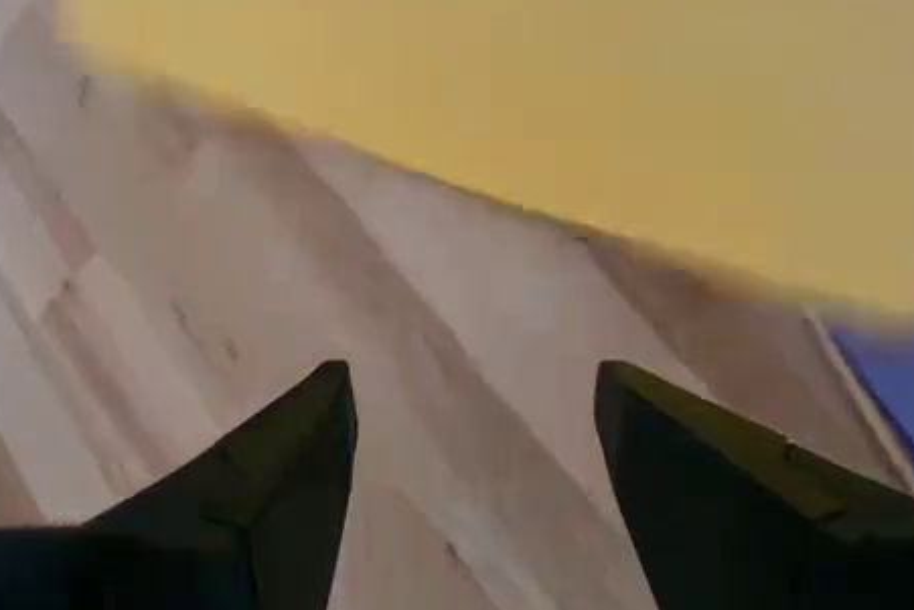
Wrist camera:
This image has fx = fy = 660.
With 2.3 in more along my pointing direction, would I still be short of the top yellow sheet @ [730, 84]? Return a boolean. True
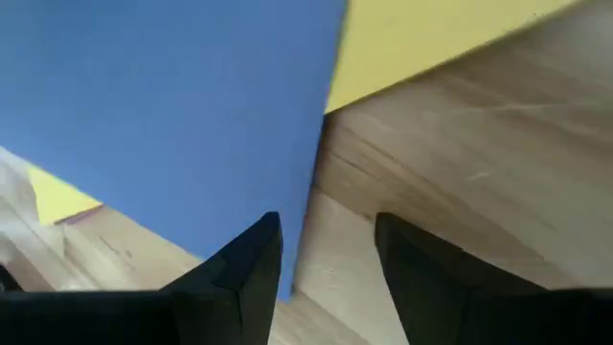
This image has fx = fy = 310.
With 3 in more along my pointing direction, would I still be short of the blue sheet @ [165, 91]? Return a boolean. False
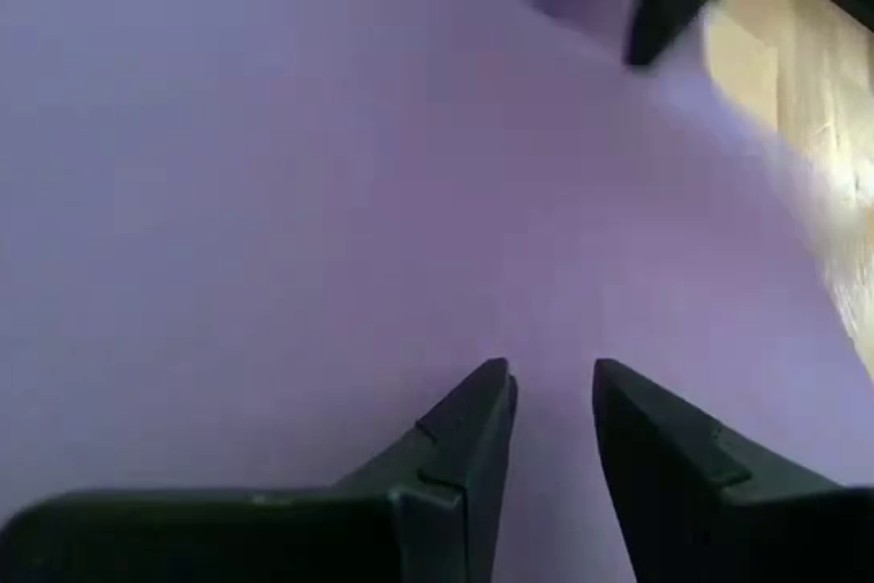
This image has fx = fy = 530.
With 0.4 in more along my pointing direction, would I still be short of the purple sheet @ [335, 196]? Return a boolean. True
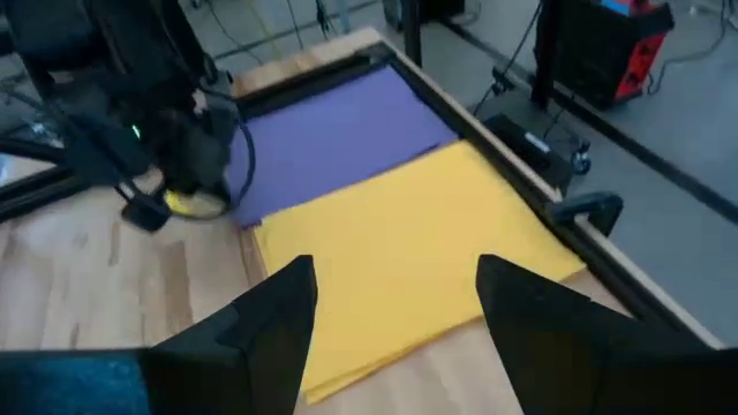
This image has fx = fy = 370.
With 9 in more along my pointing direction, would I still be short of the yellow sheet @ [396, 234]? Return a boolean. True
